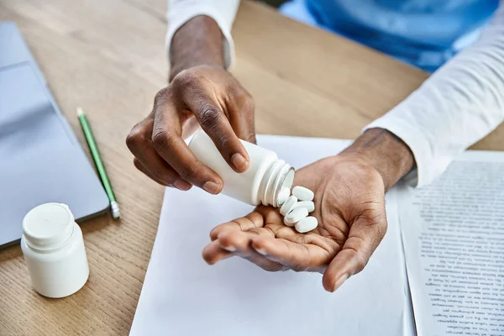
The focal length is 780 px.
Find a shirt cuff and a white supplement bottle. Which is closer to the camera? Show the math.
Shirt cuff: at (415, 147), depth ≈ 81.3 cm
White supplement bottle: at (250, 180), depth ≈ 66.7 cm
Depths: 66.7 < 81.3
Closer: white supplement bottle
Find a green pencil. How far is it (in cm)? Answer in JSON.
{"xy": [99, 164], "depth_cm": 77.8}
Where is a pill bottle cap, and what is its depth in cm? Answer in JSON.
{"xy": [48, 225], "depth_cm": 62.5}
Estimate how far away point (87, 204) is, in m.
0.736
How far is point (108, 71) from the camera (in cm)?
90.8
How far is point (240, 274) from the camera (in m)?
0.713
